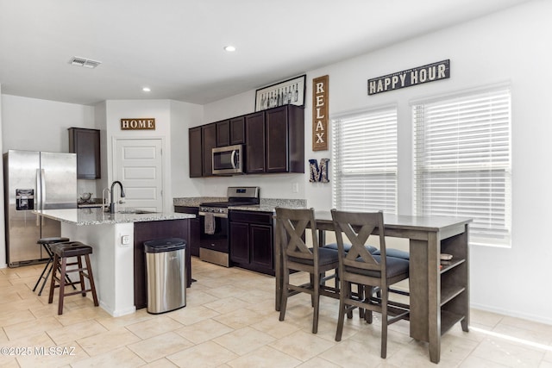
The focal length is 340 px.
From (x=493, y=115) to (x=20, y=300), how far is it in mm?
5019

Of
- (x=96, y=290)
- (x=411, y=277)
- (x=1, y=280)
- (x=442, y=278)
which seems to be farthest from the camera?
(x=1, y=280)

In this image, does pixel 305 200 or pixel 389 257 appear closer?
pixel 389 257

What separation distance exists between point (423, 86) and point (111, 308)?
3748mm

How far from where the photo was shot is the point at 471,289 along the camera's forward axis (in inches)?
128

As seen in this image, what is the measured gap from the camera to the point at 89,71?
458 cm

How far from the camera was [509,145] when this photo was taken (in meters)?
3.06

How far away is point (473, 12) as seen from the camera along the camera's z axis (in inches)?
121

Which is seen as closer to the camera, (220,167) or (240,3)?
(240,3)

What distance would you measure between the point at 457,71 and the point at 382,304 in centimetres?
237

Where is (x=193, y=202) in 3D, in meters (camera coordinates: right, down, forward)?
(-1.53, 0.34, 6.41)

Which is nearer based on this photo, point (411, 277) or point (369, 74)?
point (411, 277)

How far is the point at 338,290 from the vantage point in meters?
3.07

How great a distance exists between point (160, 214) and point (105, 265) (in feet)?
2.48

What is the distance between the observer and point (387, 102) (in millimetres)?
3850

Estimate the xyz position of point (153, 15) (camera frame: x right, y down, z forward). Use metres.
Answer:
(-1.09, -1.52, 3.09)

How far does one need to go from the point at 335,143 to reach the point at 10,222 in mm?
4865

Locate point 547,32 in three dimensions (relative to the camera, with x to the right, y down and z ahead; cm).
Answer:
(224, -125, 285)

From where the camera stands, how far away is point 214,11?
305 centimetres

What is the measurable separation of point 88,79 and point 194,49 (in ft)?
6.62

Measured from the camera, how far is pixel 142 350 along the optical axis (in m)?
2.47

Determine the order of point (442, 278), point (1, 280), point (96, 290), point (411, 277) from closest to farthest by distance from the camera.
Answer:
point (411, 277) < point (442, 278) < point (96, 290) < point (1, 280)

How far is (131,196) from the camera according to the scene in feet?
19.8
